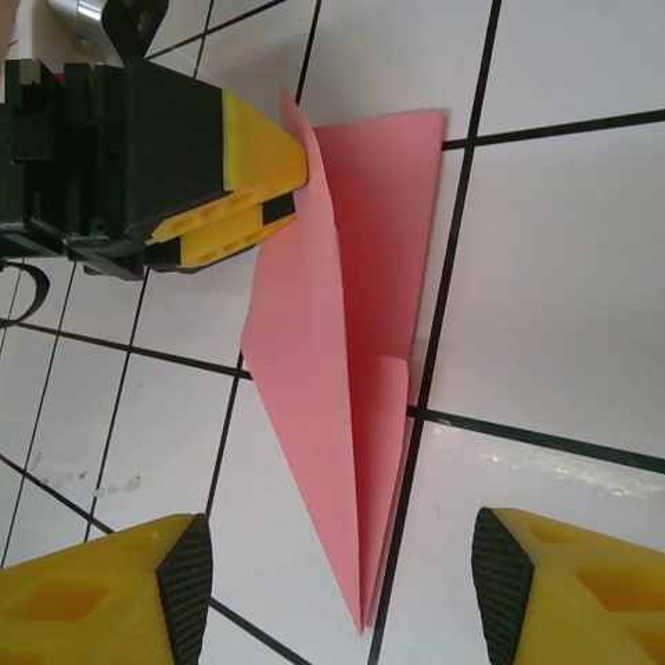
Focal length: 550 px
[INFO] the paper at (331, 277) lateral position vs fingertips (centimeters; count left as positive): +0.2
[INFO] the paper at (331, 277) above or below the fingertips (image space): above
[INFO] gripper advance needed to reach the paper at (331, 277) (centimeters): 13.7
